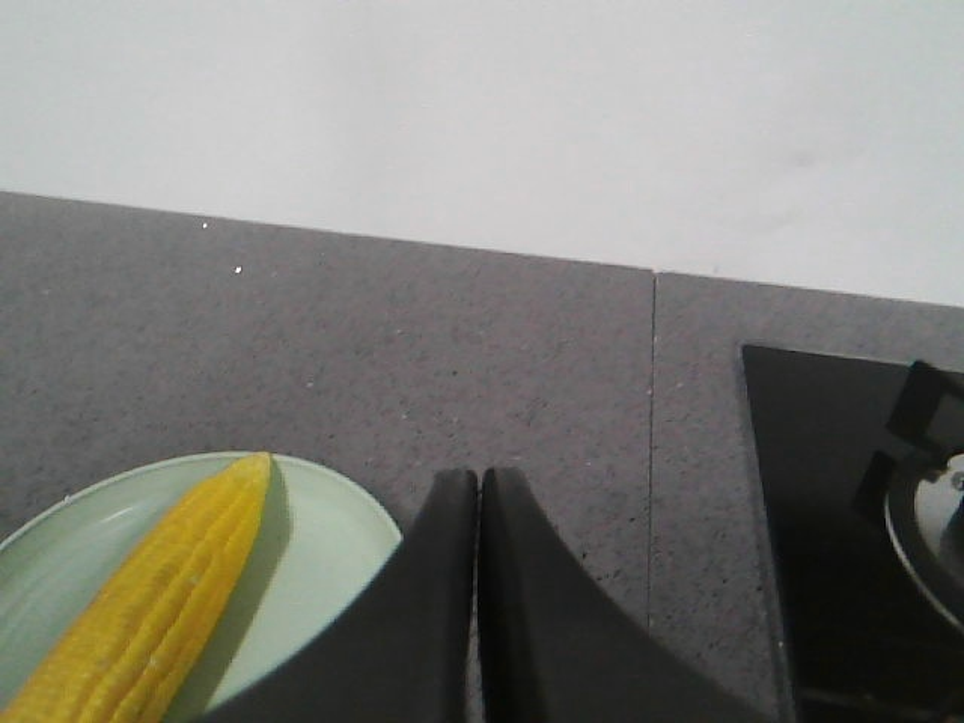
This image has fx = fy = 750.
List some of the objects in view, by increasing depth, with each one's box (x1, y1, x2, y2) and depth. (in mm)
- yellow corn cob: [0, 453, 271, 723], 273 mm
- black stove: [743, 346, 964, 723], 341 mm
- light green plate: [0, 452, 401, 723], 372 mm

